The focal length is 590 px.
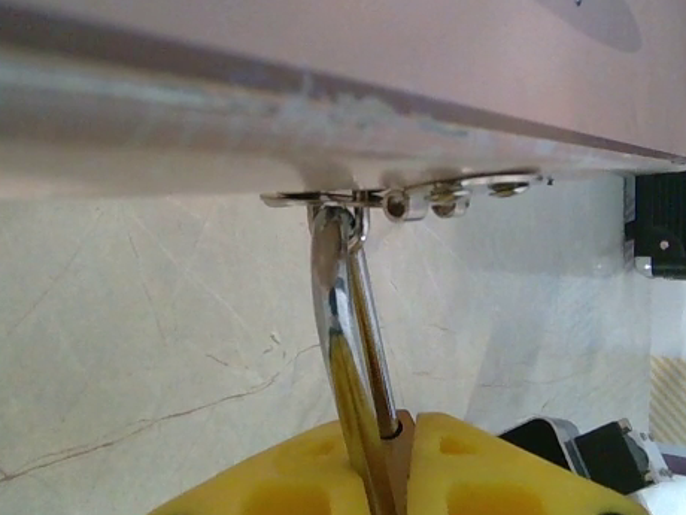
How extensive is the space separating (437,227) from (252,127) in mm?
173

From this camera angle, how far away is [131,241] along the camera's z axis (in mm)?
118

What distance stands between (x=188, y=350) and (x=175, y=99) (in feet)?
0.316

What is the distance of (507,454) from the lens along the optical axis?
76 millimetres

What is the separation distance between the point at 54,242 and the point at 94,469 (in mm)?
43

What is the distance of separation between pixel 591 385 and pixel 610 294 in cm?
7.9

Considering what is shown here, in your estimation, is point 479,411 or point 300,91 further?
point 479,411

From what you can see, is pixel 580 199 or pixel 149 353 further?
pixel 580 199

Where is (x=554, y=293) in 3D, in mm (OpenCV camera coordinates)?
(118, 20, 320)

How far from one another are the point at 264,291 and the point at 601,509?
98 mm

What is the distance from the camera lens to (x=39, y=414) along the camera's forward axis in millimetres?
105

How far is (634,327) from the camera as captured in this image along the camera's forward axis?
490 mm

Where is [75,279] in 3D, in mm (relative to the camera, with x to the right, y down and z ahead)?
(-48, 4, 109)

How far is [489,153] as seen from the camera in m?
0.069

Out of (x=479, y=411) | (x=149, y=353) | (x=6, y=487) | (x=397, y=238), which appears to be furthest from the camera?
(x=479, y=411)

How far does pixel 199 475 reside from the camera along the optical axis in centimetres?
13.2

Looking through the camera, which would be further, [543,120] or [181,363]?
[181,363]

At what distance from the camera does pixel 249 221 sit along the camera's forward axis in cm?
14.2

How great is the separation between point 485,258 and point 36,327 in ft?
0.602

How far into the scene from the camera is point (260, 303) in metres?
0.145

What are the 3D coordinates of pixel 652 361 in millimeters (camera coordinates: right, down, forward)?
(331, 112, 607)

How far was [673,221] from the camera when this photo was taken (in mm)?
428

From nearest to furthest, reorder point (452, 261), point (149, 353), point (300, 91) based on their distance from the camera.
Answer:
1. point (300, 91)
2. point (149, 353)
3. point (452, 261)
